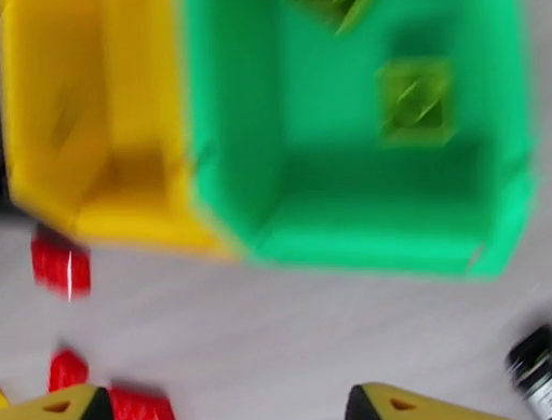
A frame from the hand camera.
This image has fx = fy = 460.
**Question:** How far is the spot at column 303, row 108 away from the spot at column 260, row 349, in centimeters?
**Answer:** about 14.7 cm

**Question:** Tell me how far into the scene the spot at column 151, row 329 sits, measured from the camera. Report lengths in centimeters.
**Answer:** about 30.9 cm

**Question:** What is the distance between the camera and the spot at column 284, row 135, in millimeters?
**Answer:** about 226 mm

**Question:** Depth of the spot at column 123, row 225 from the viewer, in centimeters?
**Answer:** about 23.1 cm

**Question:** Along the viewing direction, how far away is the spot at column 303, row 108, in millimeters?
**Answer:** about 224 mm

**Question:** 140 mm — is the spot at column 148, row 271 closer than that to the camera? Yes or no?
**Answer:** no

